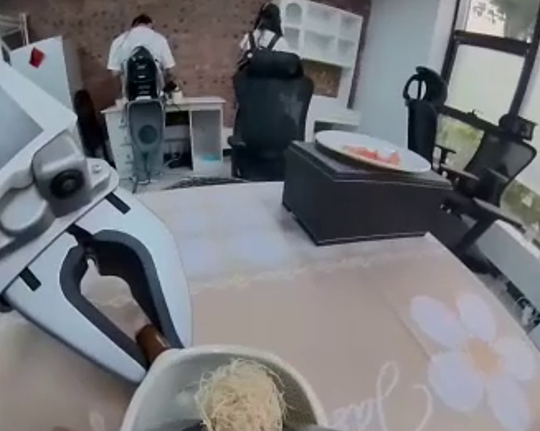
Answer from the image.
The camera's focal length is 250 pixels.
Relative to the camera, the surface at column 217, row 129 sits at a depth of 2706 mm.
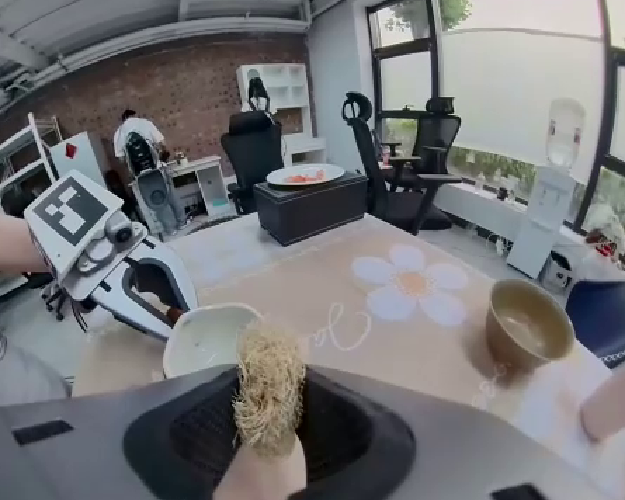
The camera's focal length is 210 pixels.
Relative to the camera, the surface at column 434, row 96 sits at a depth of 2018 mm.
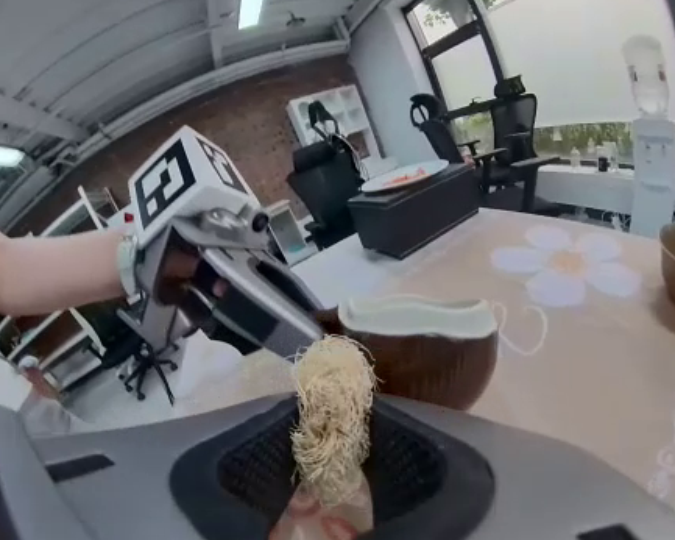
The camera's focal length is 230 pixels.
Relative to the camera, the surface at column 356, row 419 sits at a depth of 82 mm.
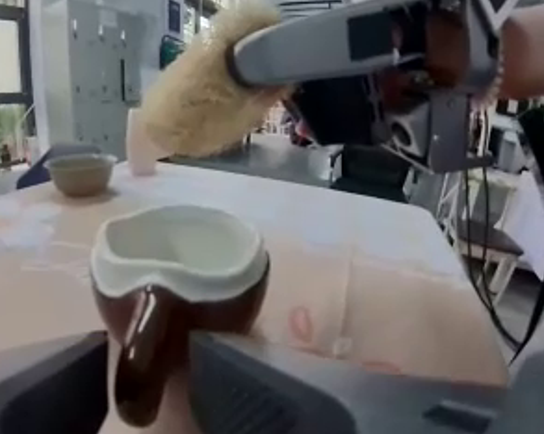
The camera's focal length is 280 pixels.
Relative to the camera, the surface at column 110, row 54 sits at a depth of 1926 mm.
